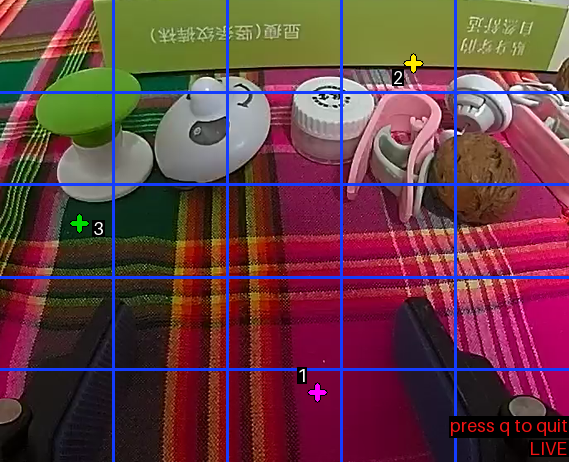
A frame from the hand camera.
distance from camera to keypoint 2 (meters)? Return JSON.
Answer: {"value_m": 0.205}
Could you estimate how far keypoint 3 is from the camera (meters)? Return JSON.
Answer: {"value_m": 0.148}
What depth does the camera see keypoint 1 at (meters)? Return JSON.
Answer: {"value_m": 0.116}
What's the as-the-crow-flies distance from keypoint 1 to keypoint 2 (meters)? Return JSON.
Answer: {"value_m": 0.149}
